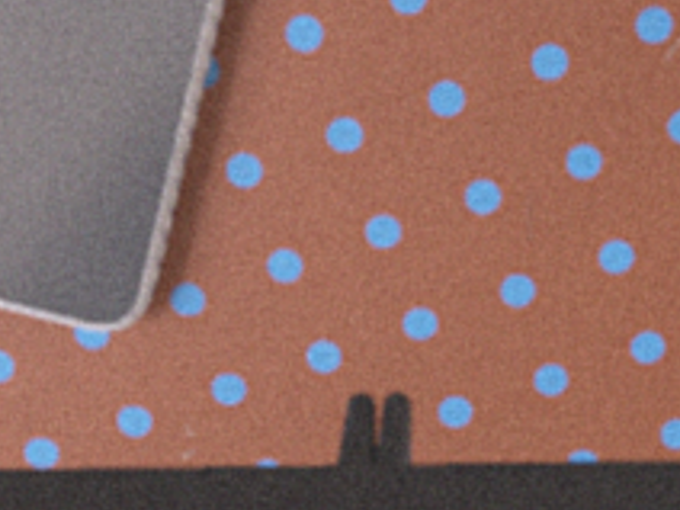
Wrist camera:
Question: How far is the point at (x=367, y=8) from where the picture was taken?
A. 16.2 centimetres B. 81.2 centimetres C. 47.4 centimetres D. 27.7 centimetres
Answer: D.

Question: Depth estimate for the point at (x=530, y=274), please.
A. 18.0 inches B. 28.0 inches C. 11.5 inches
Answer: C.

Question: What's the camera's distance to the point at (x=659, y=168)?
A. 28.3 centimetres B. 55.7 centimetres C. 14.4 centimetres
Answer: A.

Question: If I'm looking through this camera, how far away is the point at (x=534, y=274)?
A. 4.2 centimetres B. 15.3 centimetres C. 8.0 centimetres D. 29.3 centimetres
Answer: D.

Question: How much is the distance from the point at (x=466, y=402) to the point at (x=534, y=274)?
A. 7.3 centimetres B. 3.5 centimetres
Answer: B.

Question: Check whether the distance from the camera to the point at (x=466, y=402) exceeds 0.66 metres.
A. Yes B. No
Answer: B.

